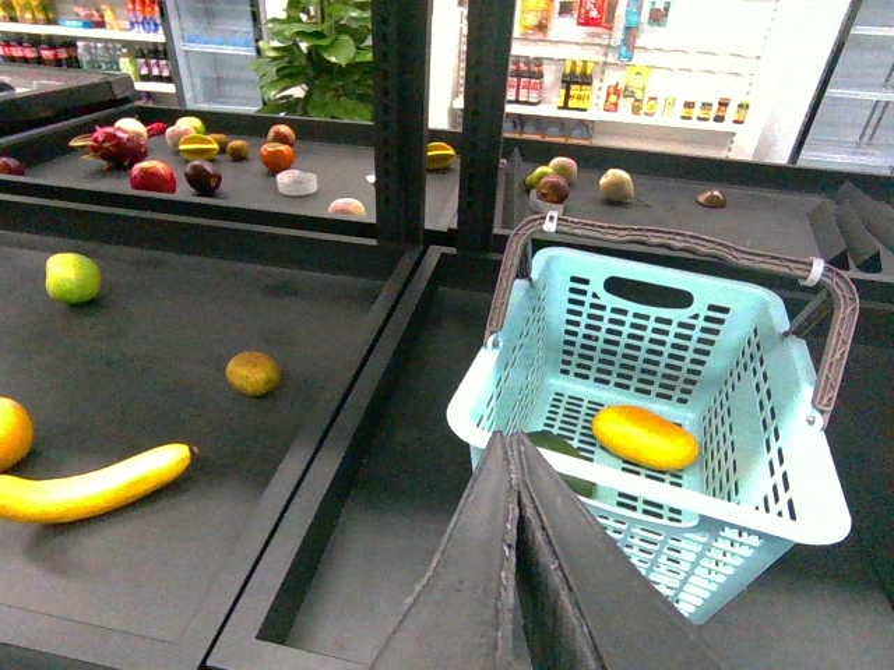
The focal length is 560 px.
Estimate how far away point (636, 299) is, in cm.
70.8
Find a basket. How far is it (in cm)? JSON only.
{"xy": [597, 331], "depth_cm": 71.7}
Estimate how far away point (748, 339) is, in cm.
63.3
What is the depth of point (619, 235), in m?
0.476
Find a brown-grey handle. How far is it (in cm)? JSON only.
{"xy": [833, 279], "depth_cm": 42.9}
